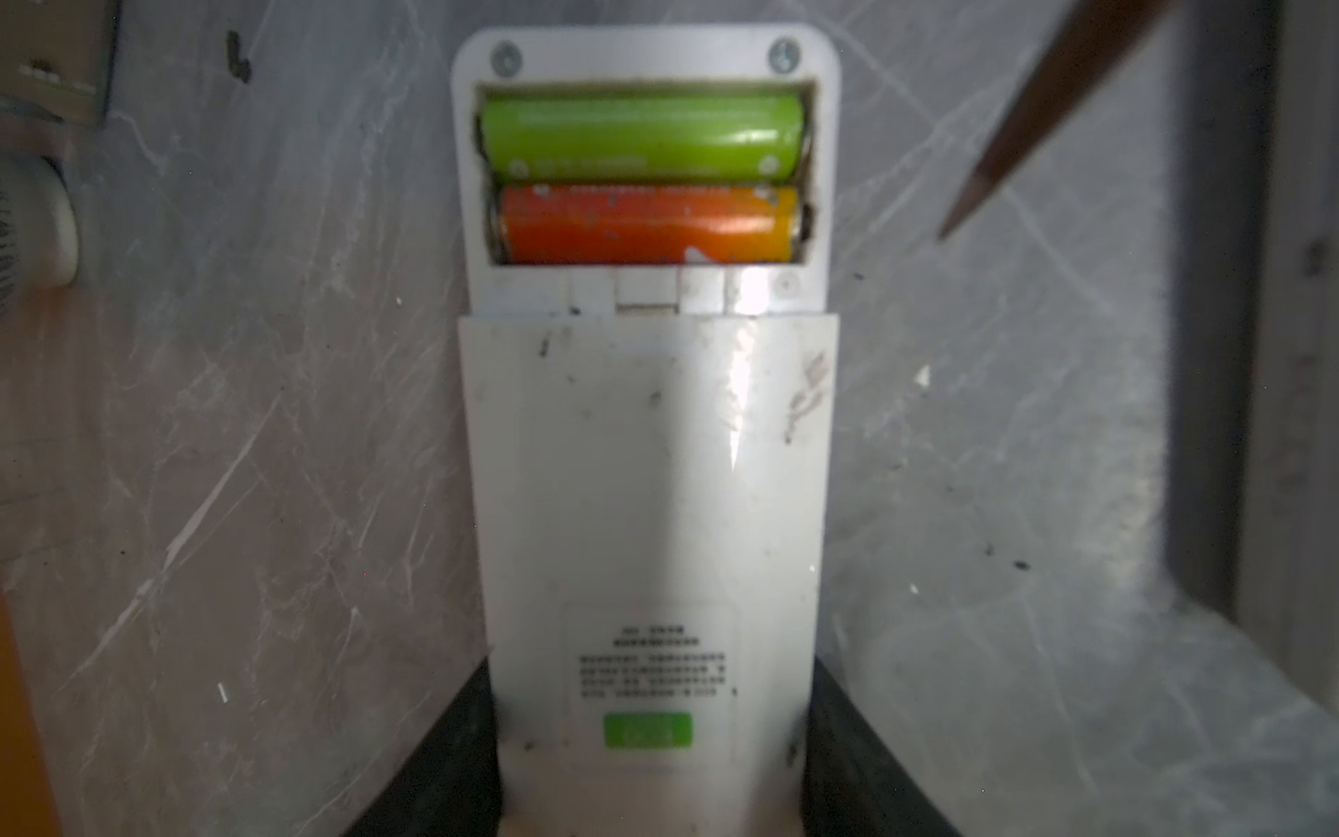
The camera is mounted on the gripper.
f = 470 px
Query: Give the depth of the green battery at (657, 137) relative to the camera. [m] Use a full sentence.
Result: Along the camera's viewing axis, the green battery at (657, 137) is 0.067 meters out.
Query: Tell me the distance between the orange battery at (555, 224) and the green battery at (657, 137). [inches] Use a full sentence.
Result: A straight line from the orange battery at (555, 224) to the green battery at (657, 137) would be 0.7 inches long.
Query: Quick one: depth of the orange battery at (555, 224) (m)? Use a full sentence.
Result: From the viewpoint of this photo, the orange battery at (555, 224) is 0.068 meters away.
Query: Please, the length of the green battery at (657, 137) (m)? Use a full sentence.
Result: The actual length of the green battery at (657, 137) is close to 0.046 meters.
